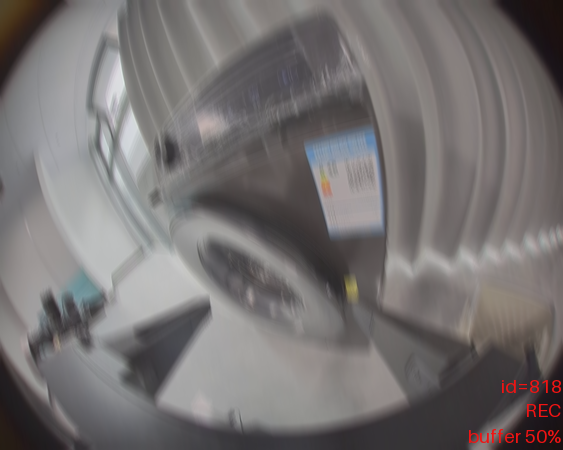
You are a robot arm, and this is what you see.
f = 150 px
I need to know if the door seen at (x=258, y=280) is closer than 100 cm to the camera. yes
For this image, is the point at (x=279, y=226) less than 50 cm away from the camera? yes
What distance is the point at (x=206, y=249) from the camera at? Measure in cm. 37.1 cm
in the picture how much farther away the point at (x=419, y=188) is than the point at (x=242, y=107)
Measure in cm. 30.3 cm
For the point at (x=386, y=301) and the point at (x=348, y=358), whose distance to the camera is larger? the point at (x=386, y=301)
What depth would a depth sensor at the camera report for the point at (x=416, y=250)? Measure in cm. 55.9 cm
